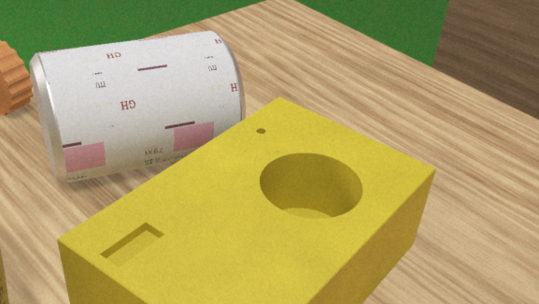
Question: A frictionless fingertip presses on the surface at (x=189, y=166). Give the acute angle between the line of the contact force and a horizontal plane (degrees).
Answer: 90

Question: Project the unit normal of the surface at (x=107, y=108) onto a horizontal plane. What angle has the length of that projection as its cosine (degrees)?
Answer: 33

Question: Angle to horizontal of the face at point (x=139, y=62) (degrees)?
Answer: 20

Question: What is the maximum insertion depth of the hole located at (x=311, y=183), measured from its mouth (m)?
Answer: 0.037

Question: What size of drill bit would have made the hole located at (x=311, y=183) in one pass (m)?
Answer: 0.050

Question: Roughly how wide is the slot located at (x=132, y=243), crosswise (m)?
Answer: 0.011

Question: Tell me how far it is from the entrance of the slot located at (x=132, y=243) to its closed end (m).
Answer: 0.005

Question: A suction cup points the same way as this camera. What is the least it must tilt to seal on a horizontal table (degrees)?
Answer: 54

